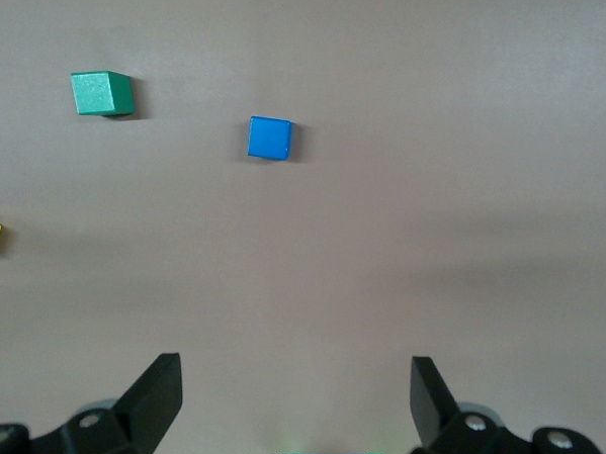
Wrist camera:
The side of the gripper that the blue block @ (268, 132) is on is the left.
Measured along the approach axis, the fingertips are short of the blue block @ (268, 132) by 13.8 in.
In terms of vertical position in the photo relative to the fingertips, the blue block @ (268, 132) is further up.
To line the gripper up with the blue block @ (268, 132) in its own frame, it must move 5.3 in up.
